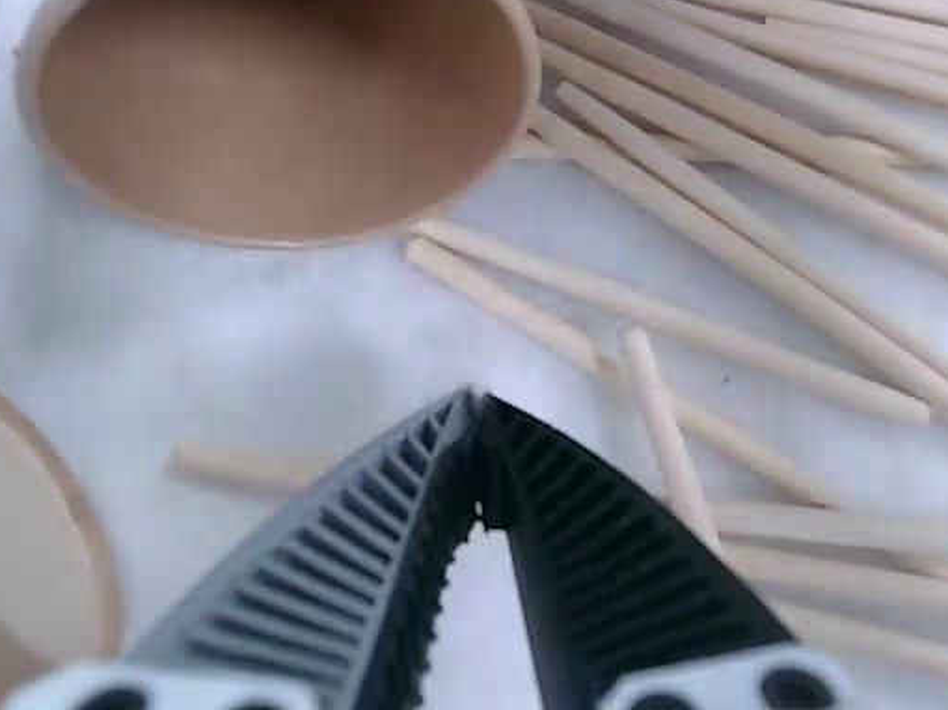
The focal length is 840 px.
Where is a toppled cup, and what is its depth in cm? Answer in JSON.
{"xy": [287, 77], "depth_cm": 15.3}
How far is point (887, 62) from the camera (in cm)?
15.6
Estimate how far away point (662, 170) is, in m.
0.153
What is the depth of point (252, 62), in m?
0.152
